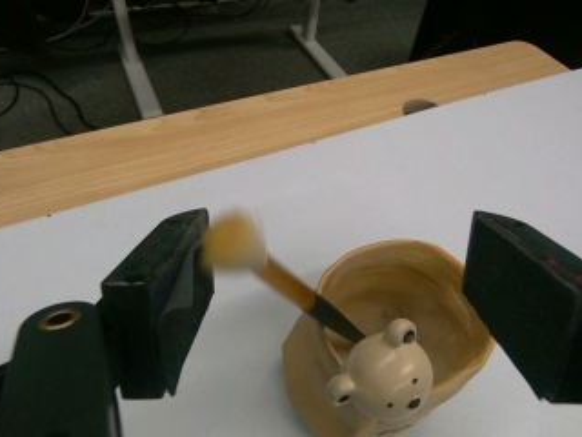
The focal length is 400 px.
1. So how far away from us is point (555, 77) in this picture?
42.8 centimetres
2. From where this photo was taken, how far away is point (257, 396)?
20.7 centimetres
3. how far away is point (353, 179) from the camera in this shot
30.9 centimetres
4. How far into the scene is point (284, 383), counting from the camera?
21.2 centimetres
